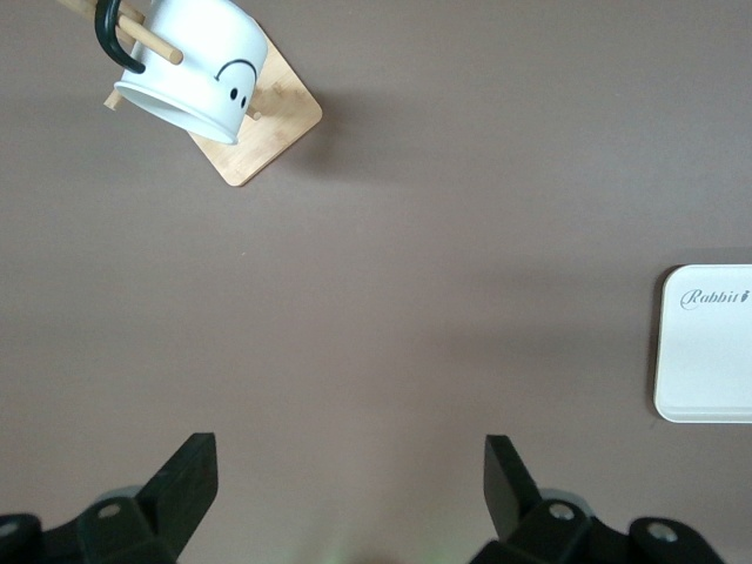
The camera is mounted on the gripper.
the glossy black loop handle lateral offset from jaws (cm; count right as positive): -17
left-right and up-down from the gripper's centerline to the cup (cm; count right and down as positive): [-12, -19]
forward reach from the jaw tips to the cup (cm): 18
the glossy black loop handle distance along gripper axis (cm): 15
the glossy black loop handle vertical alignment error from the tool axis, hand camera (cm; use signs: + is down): -21
